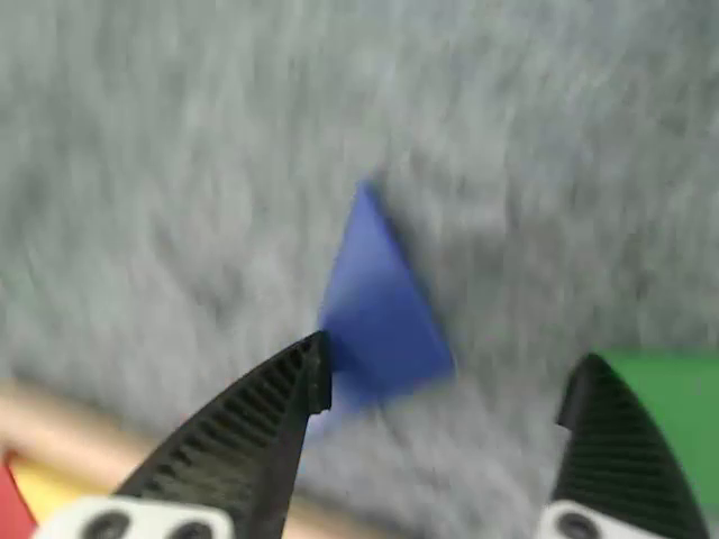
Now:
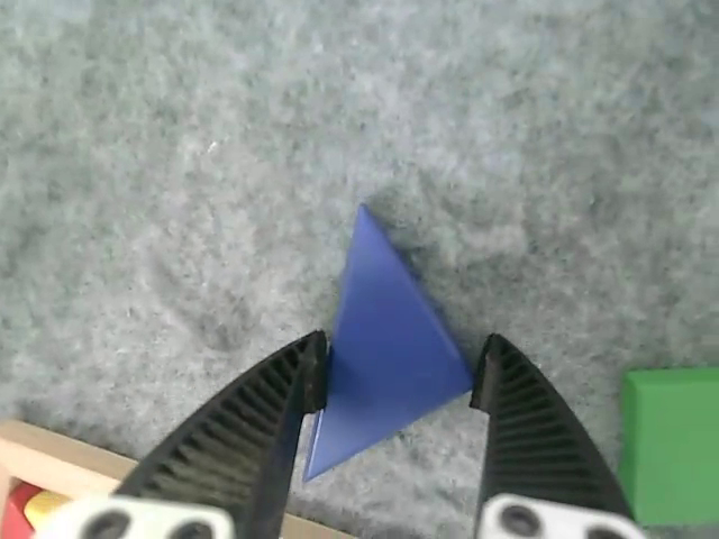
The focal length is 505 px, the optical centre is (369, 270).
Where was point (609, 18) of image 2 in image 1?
[595, 13]
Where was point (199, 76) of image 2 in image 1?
[207, 48]
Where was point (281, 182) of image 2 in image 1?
[280, 153]
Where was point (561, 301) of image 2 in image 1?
[538, 281]
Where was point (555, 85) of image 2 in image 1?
[542, 73]
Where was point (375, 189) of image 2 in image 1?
[369, 162]
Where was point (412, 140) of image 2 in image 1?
[406, 118]
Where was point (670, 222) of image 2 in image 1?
[645, 209]
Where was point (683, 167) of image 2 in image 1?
[659, 157]
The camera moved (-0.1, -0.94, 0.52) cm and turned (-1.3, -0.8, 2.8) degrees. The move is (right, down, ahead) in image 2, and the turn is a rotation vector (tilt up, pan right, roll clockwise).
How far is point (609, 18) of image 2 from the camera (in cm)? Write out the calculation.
Same point in image 1: (595, 13)
Lens distortion: small
Corrected for the turn = (595, 13) rotated by (1.3, 0.8, -2.8) degrees = (593, -14)
Parallax in y = -14 - 18 = -32 px
Pixels from centre = -14 - 270 = -284 px
Depth = (focal length · move down - pixels from centre · move ahead) / parallax = (505 · (-0.94) - (-284) · 0.52) / (-32) = (-474.7 - (-147.68)) / (-32) = -327.02 / (-32) = 10.2 cm
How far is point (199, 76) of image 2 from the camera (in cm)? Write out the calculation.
Same point in image 1: (207, 48)
Lens distortion: small
Corrected for the turn = (207, 48) rotated by (1.3, 0.8, -2.8) degrees = (202, 43)
Parallax in y = 43 - 76 = -33 px
Pixels from centre = 43 - 270 = -227 px
Depth = (focal length · move down - pixels from centre · move ahead) / parallax = (505 · (-0.94) - (-227) · 0.52) / (-33) = (-474.7 - (-118.04)) / (-33) = -356.66 / (-33) = 10.8 cm
